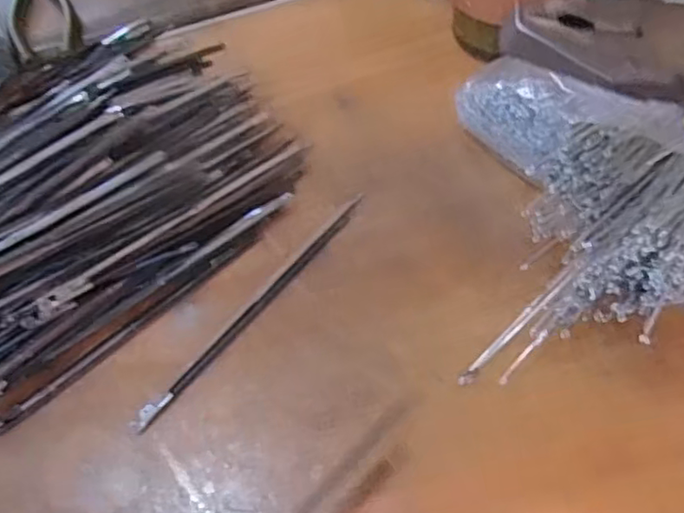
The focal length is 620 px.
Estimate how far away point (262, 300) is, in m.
0.35
